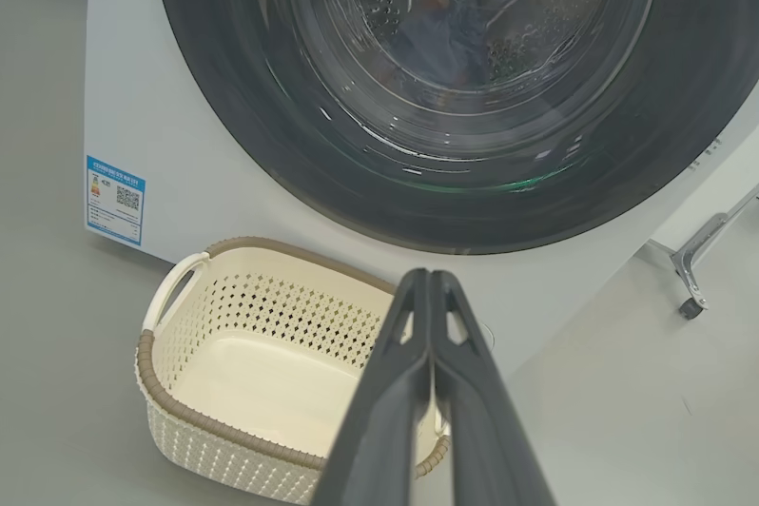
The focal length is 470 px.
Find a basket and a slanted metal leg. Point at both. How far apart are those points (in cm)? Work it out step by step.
Basket: pixel (254, 349), depth ≈ 49.1 cm
Slanted metal leg: pixel (693, 244), depth ≈ 114.6 cm
Difference across the image ≈ 85.7 cm
Depth difference = 114.6 − 49.1 = 65.5 cm
Straight-line distance = √(difference across the image² + depth difference²) = √(85.7² + 65.5²) = 107.9 cm
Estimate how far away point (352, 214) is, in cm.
44.9
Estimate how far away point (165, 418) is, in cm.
31.8
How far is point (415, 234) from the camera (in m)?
0.45
